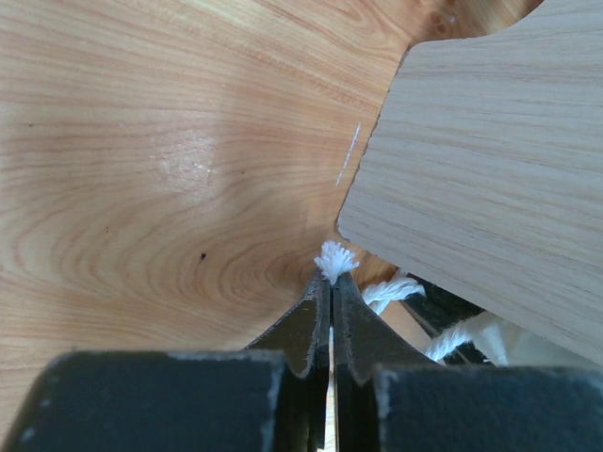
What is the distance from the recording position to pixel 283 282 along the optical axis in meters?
0.144

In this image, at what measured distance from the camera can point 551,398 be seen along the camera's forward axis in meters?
0.030

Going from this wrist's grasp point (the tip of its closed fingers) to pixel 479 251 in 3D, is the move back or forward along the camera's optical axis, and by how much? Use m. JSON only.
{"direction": "back", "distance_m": 0.039}

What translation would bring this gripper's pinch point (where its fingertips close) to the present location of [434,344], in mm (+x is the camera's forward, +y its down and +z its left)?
(6, 27, -41)

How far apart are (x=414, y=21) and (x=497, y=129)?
5.8 centimetres

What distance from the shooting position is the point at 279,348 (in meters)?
0.079

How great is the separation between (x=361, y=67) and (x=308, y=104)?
0.024 m

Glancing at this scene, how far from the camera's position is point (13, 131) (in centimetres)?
9.4

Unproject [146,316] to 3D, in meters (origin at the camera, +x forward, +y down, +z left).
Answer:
(0.121, 0.026, 0.045)

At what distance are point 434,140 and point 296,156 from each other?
4.5cm

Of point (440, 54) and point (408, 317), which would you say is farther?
point (408, 317)

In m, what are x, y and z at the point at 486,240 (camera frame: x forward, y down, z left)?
(0.109, 0.004, -0.051)

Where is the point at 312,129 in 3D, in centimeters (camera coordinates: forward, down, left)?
(13.4, -3.2, -0.4)

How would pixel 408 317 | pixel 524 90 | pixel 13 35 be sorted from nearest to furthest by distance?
pixel 13 35
pixel 524 90
pixel 408 317

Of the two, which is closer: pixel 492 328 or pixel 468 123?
pixel 468 123

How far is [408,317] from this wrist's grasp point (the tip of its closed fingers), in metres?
0.050

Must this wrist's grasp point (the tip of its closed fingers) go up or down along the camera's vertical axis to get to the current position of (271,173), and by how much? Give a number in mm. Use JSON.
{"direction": "up", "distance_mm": 35}

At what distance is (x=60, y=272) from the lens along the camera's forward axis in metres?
0.106

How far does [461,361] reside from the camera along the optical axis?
149 mm

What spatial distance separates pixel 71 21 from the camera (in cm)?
9.4

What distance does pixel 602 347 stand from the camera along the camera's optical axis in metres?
0.084

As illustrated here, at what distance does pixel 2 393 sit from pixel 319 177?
0.105 m

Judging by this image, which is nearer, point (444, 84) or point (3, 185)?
point (3, 185)

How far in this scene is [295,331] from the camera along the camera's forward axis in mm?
89

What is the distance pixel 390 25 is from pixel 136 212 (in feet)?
0.339

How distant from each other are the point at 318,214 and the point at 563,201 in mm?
77

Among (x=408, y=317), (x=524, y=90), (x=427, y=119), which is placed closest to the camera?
(x=524, y=90)
